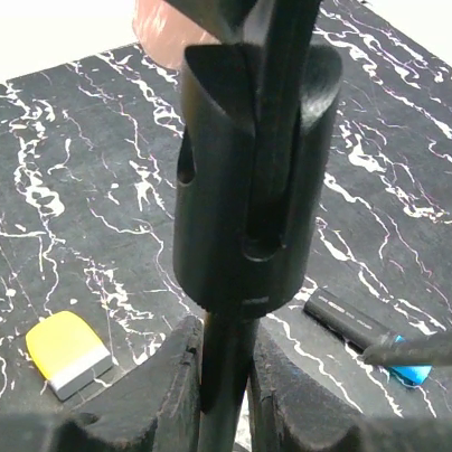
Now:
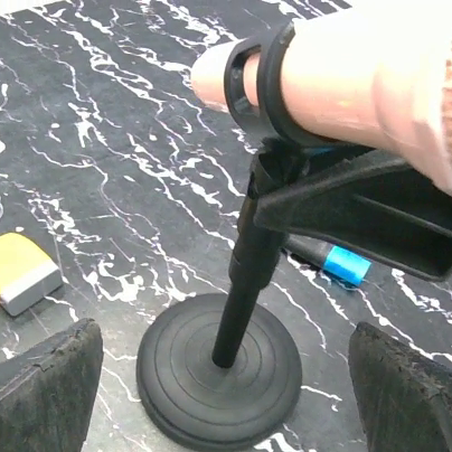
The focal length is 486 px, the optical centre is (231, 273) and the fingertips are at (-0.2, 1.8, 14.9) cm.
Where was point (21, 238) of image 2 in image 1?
[74, 318]
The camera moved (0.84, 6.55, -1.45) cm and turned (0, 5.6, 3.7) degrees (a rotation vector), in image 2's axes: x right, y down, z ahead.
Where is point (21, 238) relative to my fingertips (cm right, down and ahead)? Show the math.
Same point in image 1: (74, 318)
Lens distortion: small
Without the rotation = (74, 318) rotated by (0, -5.6, -3.7) degrees = (23, 332)
Parallax in y = 332 − 238 = 94 px
Pixels from centre = 332 − 273 = 59 px
Depth = (focal length × move down − pixels from centre × move ahead) / parallax = (486 × 6.55 − 59 × (-1.45)) / 94 = (3183.3 − (-85.55)) / 94 = 3268.85 / 94 = 34.8 cm
Right of the camera ≈ -15.2 cm
Down from the camera ≈ -2.5 cm
From the fingertips = (right, down, depth) − fingertips = (-15.2, -2.5, 34.8) − (-0.2, 1.8, 14.9) = (-15.0, -4.3, 19.9) cm
Would closing now pinch that exact spot? no
